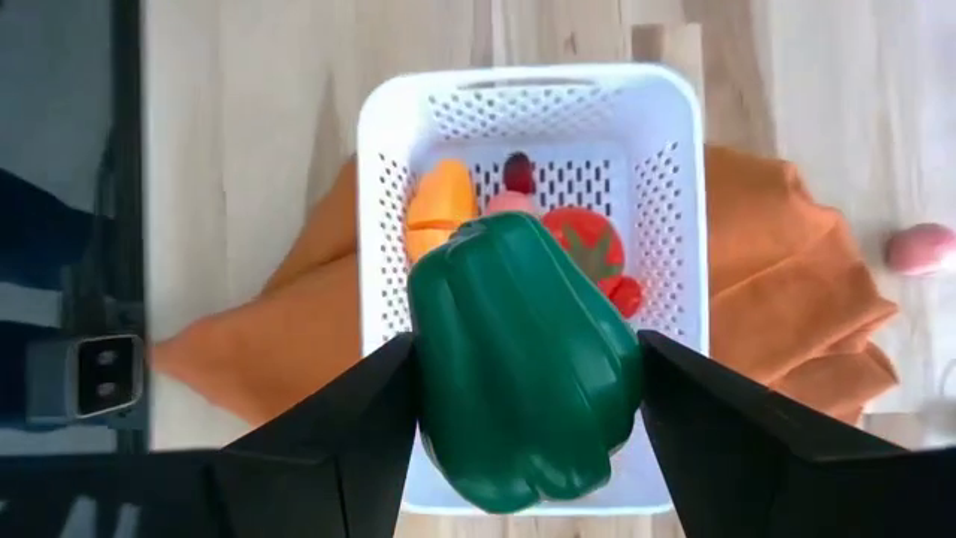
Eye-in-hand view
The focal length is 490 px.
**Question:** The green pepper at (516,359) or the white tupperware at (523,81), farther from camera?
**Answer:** white tupperware

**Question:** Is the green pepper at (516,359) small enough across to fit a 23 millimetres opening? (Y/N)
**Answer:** N

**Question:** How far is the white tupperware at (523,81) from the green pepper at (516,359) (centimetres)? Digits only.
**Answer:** 17.5

